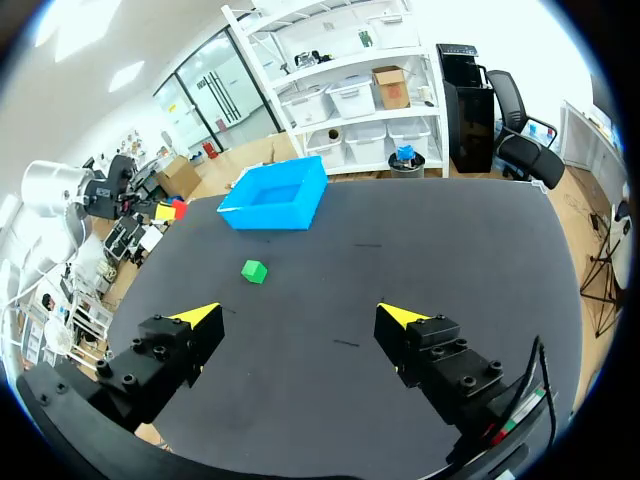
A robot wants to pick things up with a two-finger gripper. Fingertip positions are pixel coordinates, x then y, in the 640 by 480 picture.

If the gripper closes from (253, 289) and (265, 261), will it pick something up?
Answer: Yes

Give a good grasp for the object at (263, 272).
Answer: [[252, 293], [260, 257]]

